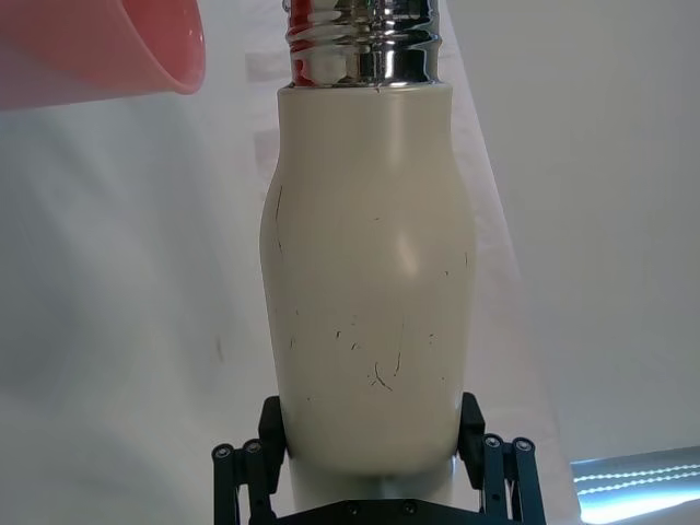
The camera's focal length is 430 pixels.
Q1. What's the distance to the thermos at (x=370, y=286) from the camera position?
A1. 110 mm

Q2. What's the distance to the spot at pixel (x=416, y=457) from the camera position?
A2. 140 mm

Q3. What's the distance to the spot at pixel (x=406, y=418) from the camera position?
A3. 131 mm

